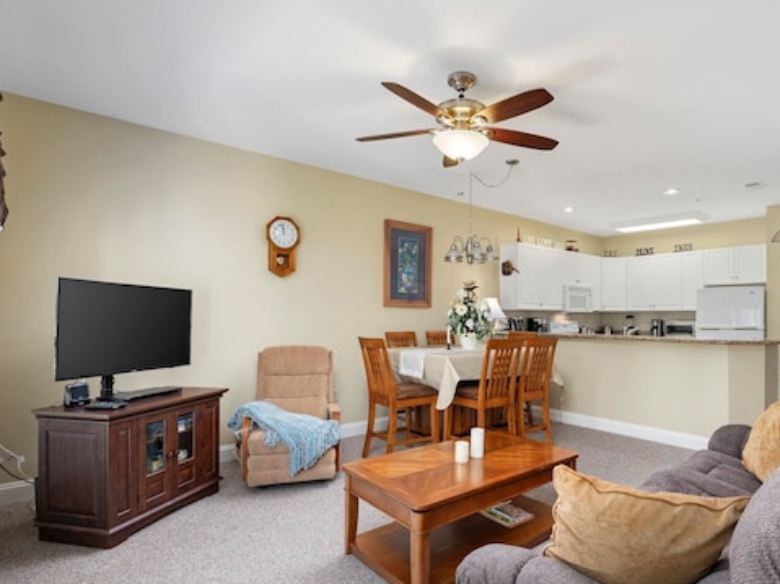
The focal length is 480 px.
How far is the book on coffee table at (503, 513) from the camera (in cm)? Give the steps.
Edge pixels: (479, 513), (533, 516)
Actual size ≈ 29.1 cm
Apparent size = sqrt((533 - 479)^2 + (516 - 513)^2) = 54 px
Depth = focal length * actual size / apparent size = 480 * 29.1 / 54 = 258.7 cm
